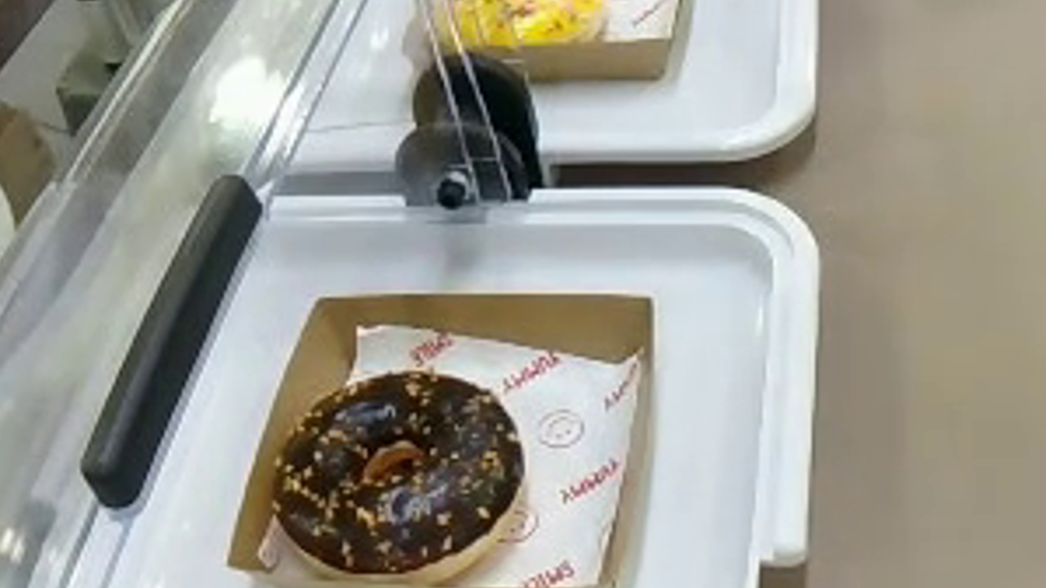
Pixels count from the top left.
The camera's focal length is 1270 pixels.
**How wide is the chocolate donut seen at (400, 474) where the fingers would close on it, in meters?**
0.09

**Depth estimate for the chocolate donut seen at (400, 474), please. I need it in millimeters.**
451

